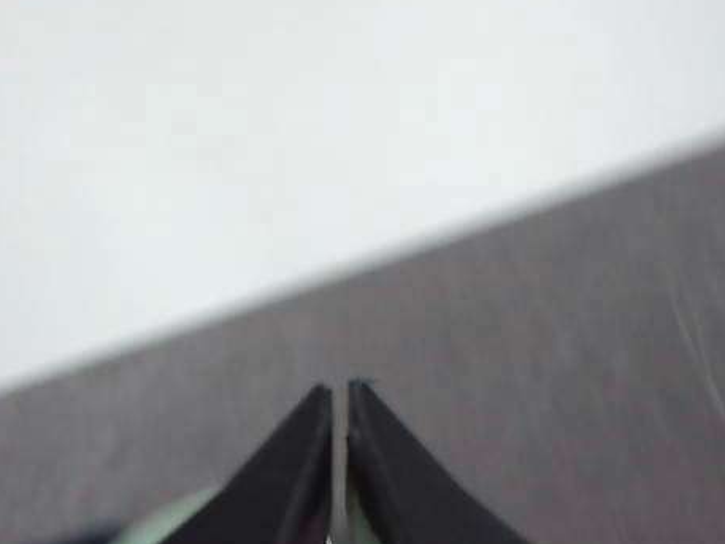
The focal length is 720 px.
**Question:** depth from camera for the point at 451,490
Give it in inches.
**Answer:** 3.5in

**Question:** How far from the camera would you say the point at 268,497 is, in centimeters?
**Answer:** 8.7cm

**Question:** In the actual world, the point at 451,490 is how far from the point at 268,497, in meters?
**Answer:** 0.022m

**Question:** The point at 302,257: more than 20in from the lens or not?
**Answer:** Yes

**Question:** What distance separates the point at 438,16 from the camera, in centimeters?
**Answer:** 67.3cm

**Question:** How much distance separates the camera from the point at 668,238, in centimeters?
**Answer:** 54.6cm

